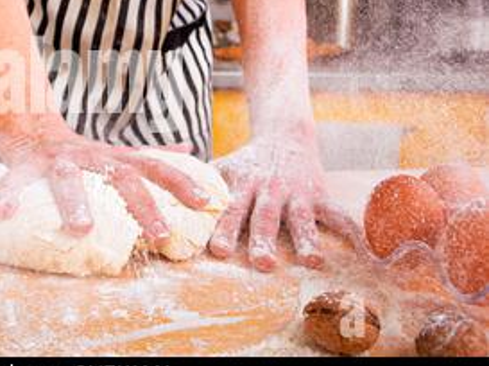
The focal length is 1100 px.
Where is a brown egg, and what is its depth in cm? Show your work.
Position in the image: (403, 214)
Endpoints: (366, 230), (441, 200)
Size in the image = sqrt((441 - 366)**2 + (230 - 200)**2) = 81 px
Real size ~ 5.3 cm
Depth = focal length * real size / size in the image = 1100 * 5.3 / 81 = 72.0 cm
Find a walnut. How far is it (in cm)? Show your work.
Position in the image: (341, 323)
Endpoints: (305, 311), (378, 336)
Size in the image = sqrt((378 - 305)**2 + (336 - 311)**2) = 77 px
Real size ~ 4.5 cm
Depth = focal length * real size / size in the image = 1100 * 4.5 / 77 = 64.3 cm
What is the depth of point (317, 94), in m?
0.753
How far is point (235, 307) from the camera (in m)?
0.697
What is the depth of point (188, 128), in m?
0.975
